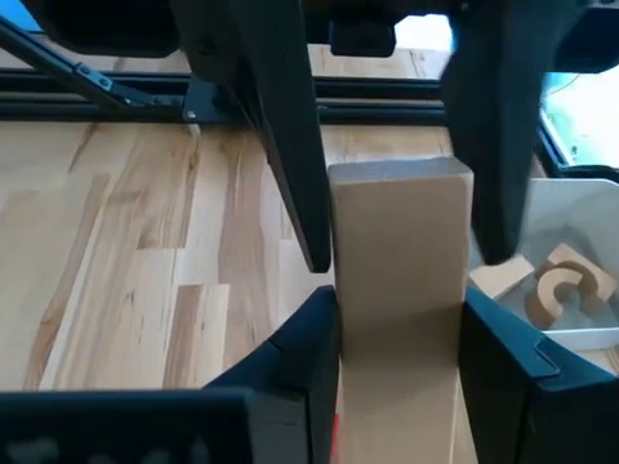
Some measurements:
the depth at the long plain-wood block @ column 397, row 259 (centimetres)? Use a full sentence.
The long plain-wood block @ column 397, row 259 sits 9.2 cm from the camera.
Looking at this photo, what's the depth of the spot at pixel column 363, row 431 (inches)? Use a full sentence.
Along the camera's viewing axis, the spot at pixel column 363, row 431 is 4.3 in out.
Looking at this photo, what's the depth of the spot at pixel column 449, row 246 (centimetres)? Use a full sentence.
Looking through the camera, the spot at pixel column 449, row 246 is about 9.1 cm away.
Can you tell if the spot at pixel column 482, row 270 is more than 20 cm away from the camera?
yep
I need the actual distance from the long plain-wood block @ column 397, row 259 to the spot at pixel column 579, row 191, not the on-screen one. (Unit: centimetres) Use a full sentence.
The actual distance between the long plain-wood block @ column 397, row 259 and the spot at pixel column 579, row 191 is close to 39.0 cm.
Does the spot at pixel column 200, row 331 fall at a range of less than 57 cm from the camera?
yep
